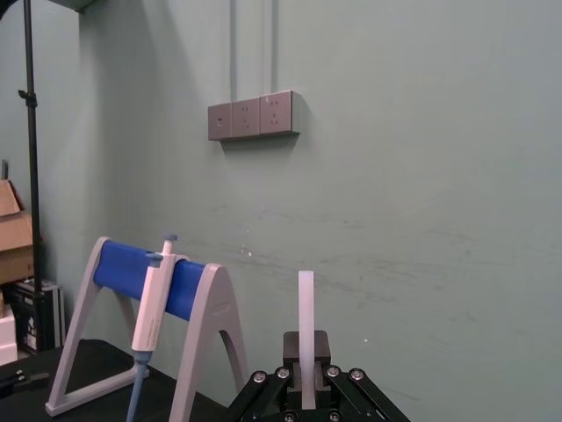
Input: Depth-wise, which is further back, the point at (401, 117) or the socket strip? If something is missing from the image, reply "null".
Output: the socket strip
